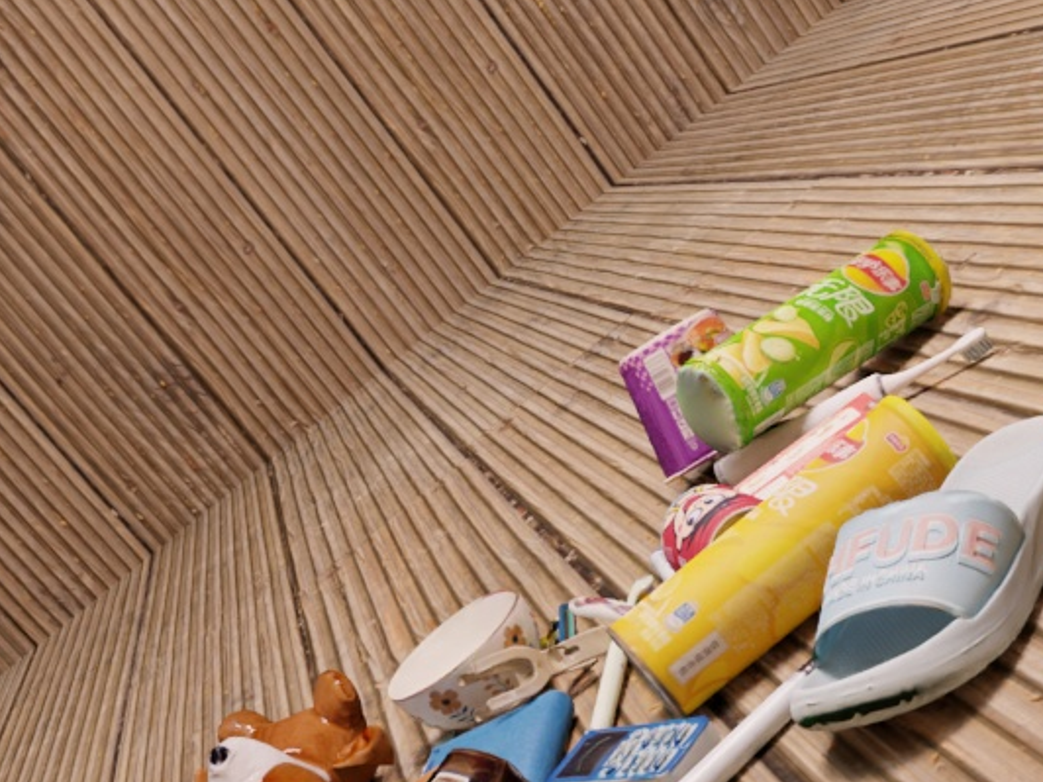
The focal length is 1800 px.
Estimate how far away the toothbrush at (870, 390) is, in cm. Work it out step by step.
Edge pixels: (716, 477), (988, 334)
True size across the view ≈ 21.2 cm
Apparent size = √((988 - 716)² + (477 - 334)²) = 307 px
Depth = focal length · true size / apparent size = 1800 · 21.2 / 307 = 124.3 cm
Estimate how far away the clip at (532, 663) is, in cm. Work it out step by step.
Edge pixels: (475, 705), (612, 645)
True size across the view ≈ 9.8 cm
Apparent size = √((612 - 475)² + (705 - 645)²) = 150 px
Depth = focal length · true size / apparent size = 1800 · 9.8 / 150 = 117.6 cm
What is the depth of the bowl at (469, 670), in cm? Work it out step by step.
Edge pixels: (390, 702), (537, 617)
True size across the view ≈ 11.6 cm
Apparent size = √((537 - 390)² + (702 - 617)²) = 170 px
Depth = focal length · true size / apparent size = 1800 · 11.6 / 170 = 122.8 cm
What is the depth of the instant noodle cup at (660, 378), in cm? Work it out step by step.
Edge pixels: (677, 322), (676, 478)
True size across the view ≈ 11.6 cm
Apparent size = √((677 - 676)² + (478 - 322)²) = 156 px
Depth = focal length · true size / apparent size = 1800 · 11.6 / 156 = 133.8 cm
